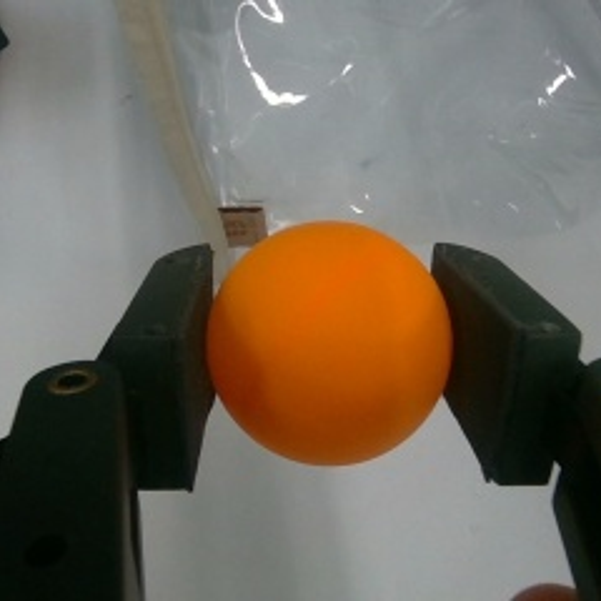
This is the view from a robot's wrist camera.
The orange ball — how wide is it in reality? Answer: 1.6 in
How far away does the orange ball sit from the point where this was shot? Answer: 3.4 in
